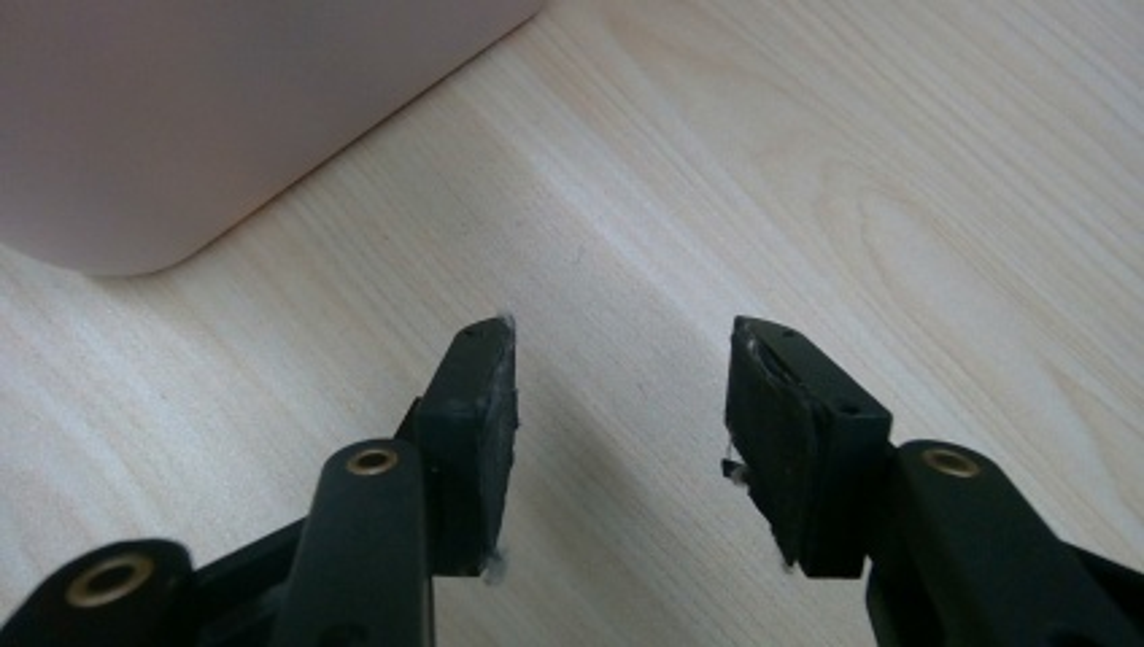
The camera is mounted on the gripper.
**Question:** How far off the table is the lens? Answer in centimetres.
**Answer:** 13.2 centimeters.

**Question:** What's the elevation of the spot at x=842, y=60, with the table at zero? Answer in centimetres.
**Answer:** 0.0 centimeters.

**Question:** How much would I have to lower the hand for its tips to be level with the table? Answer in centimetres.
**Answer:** 2.6 centimeters.

